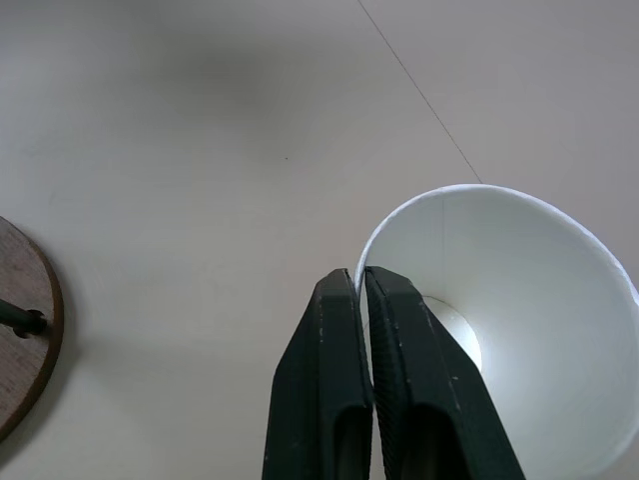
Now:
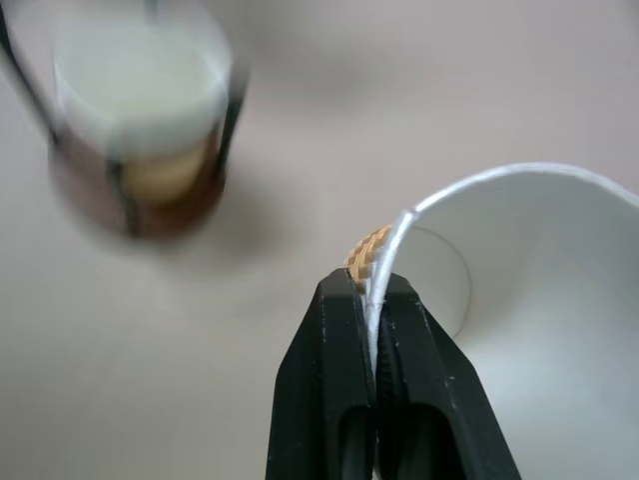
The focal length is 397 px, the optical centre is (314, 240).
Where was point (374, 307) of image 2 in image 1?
moved
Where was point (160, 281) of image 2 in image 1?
out of view
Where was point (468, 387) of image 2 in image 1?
on the gripper
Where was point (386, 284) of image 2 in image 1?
moved
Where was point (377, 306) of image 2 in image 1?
moved
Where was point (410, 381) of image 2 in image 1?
on the gripper
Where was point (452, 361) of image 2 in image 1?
on the gripper
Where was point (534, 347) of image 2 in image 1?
out of view
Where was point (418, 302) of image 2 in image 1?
on the gripper
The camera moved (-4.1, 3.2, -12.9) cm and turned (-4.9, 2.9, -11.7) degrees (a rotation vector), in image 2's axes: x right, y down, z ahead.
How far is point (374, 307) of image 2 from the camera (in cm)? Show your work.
In image 1: it moved, so can't triangulate
Depth ≈ 6.9 cm
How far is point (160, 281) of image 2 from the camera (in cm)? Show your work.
In image 1: out of view, so can't triangulate
Depth ≈ 25.8 cm
